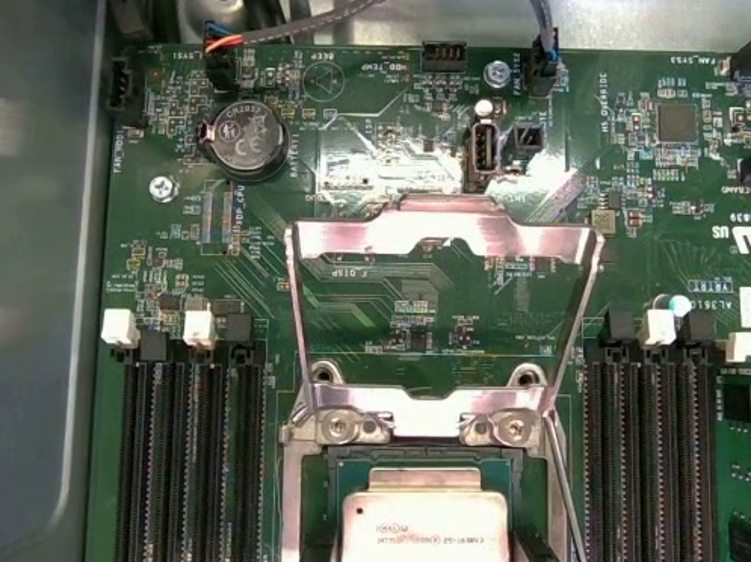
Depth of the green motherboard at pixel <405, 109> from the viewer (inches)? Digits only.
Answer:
6.8
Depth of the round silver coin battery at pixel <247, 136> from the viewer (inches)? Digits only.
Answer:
6.5
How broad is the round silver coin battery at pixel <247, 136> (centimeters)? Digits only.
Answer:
2.2
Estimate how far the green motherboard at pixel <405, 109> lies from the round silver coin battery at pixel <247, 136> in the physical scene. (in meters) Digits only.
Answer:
0.046
